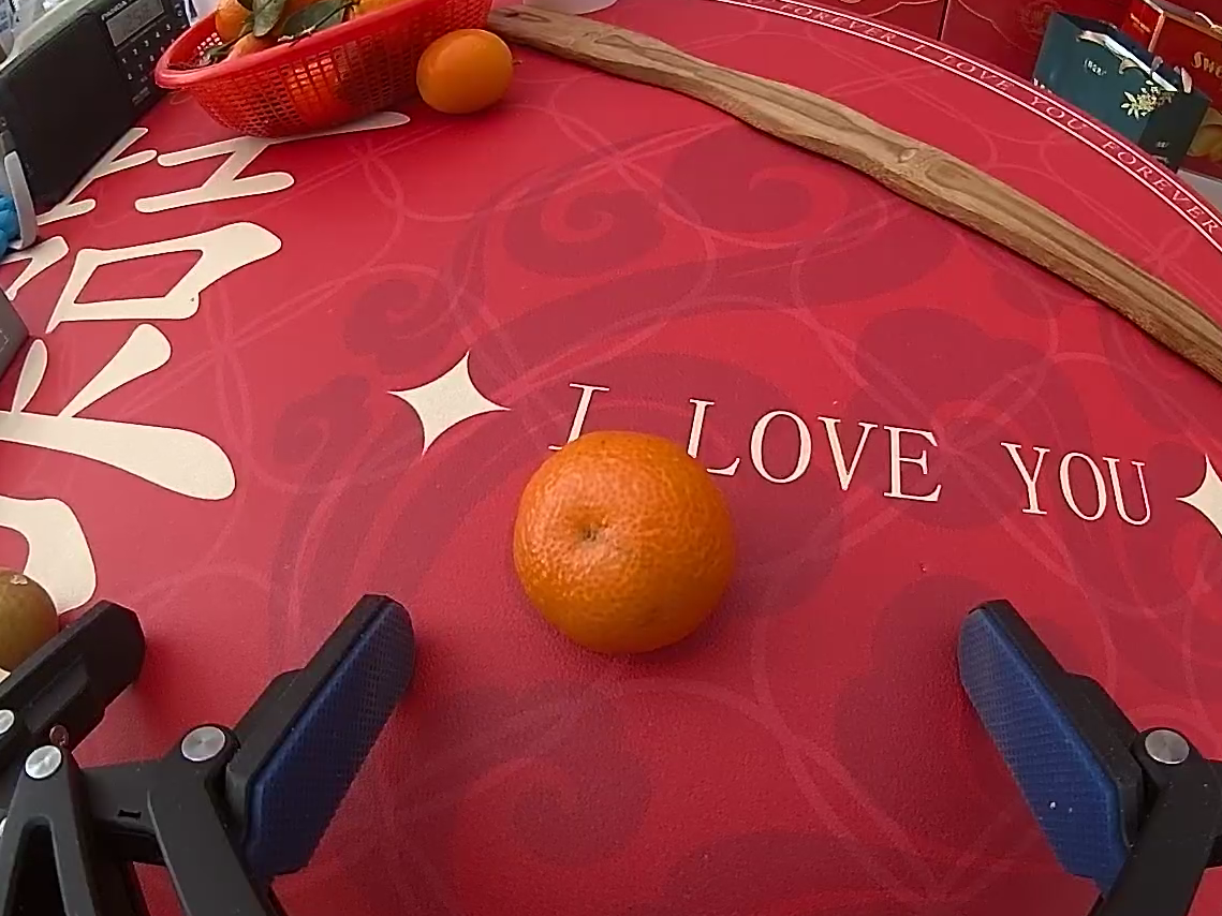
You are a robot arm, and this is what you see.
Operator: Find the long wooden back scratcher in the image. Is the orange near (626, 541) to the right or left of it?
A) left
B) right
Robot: A
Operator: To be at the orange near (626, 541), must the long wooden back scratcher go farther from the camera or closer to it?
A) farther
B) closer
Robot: B
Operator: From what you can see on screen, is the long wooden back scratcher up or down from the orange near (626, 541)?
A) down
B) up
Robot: B
